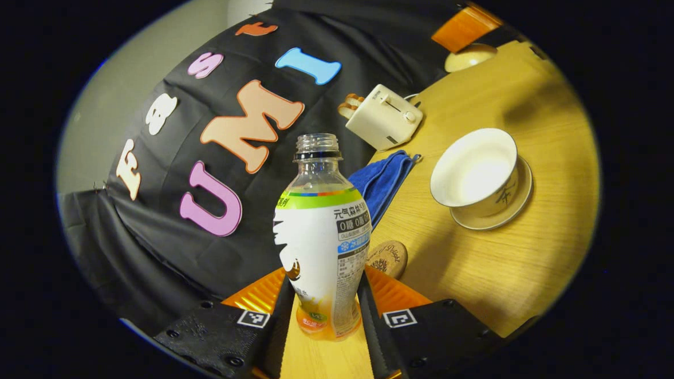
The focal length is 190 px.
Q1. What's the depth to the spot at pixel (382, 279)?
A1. 108 millimeters

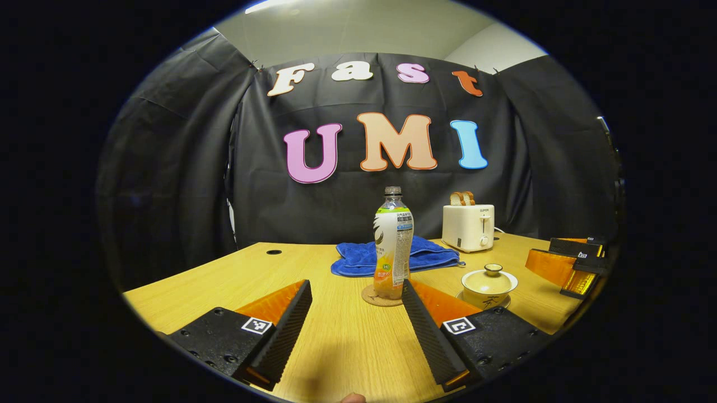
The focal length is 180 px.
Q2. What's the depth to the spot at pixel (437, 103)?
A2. 740 millimeters

